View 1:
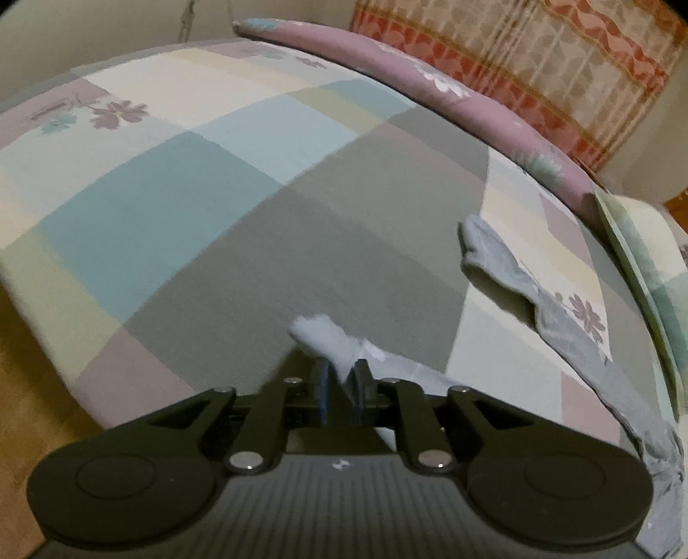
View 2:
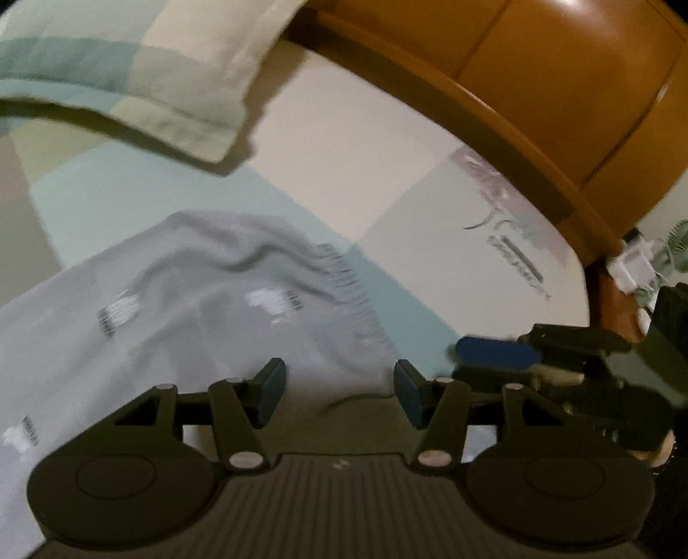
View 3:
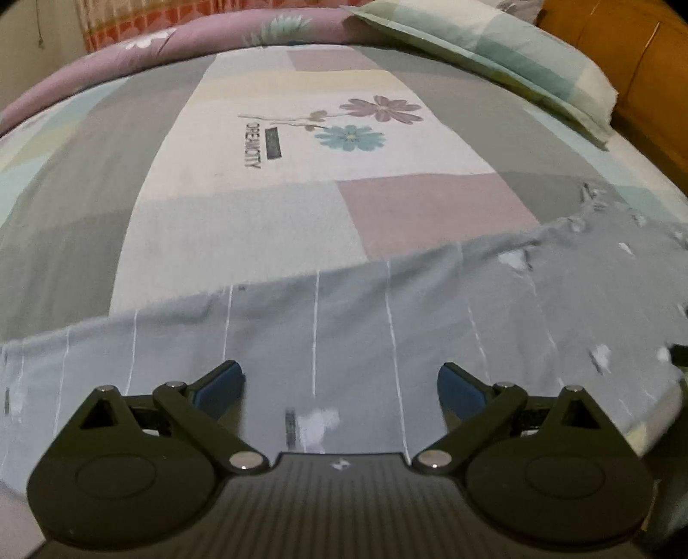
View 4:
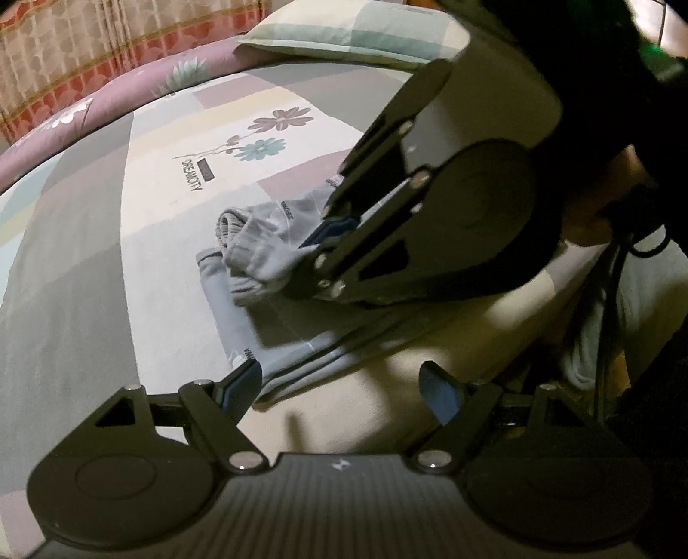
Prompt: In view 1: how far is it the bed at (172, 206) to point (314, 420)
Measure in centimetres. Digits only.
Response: 27.2

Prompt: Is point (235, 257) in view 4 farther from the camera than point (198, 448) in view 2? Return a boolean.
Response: True

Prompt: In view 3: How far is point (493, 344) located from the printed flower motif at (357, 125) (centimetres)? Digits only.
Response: 28.6

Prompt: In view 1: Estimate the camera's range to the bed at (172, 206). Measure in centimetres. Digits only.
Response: 28.0

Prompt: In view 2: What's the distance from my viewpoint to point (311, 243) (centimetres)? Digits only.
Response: 22.4

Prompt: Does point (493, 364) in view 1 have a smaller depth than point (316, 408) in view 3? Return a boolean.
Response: False

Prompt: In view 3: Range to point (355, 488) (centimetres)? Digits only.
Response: 5.2

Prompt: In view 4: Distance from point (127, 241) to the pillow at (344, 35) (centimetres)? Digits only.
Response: 74.4

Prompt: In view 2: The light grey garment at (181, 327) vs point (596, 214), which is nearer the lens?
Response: light grey garment at (181, 327)

